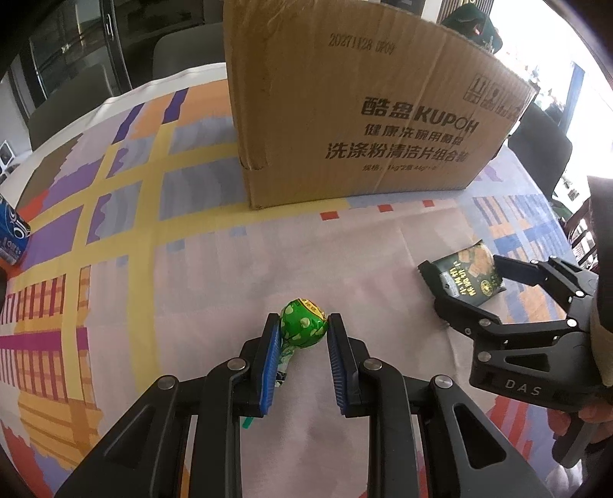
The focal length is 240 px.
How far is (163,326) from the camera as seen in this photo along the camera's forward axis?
13.0 centimetres

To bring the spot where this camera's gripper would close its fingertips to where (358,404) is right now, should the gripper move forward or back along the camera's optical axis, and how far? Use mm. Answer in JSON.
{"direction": "back", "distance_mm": 69}

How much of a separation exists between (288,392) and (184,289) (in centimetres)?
9.3

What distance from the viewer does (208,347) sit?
0.128 m

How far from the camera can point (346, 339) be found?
0.303ft

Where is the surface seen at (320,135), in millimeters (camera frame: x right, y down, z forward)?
(10, -71, 120)

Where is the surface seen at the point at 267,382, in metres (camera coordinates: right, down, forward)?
(-0.012, 0.041, 0.071)

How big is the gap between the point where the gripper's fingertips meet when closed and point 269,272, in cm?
4.1

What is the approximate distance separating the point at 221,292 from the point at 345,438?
12.0 centimetres

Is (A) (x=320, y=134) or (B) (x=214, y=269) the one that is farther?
(B) (x=214, y=269)

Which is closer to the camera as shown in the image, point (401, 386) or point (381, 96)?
point (401, 386)

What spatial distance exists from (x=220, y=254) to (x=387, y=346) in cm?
12.6

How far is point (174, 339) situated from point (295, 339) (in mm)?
81

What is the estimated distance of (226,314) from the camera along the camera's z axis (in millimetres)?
138

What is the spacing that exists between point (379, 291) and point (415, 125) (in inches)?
4.49

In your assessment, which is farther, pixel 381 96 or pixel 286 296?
pixel 286 296

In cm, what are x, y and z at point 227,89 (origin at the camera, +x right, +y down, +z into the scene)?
(-12.0, -26.8, 28.3)

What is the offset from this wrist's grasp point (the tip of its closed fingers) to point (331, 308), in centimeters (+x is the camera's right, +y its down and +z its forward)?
(1.8, -0.4, 1.4)

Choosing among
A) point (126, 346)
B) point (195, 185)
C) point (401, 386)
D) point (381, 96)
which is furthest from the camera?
point (195, 185)

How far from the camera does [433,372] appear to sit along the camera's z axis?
128mm

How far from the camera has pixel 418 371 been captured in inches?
5.07

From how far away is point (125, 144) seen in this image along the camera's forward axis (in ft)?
0.708

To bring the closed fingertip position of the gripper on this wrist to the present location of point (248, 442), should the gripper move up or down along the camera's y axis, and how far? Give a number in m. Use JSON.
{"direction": "down", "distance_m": 0.070}

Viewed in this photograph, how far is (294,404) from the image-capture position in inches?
4.61

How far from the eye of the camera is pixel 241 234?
0.164 metres

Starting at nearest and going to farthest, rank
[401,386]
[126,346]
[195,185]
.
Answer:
[401,386] → [126,346] → [195,185]

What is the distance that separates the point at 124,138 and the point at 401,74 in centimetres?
33.9
